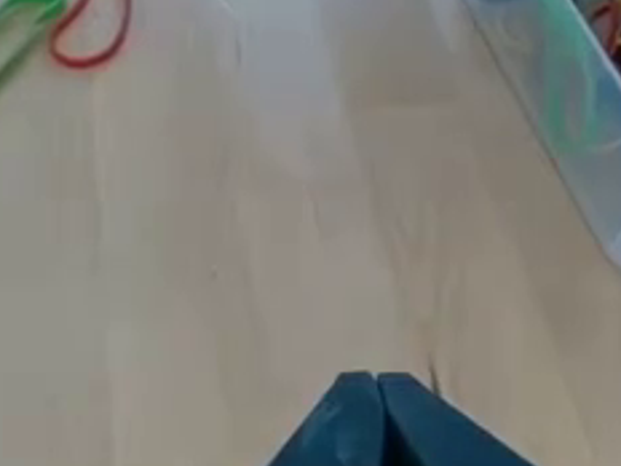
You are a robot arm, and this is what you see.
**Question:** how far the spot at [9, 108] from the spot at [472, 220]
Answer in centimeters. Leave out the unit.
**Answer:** 17.1

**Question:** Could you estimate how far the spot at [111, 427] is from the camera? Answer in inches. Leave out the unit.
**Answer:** 9.7

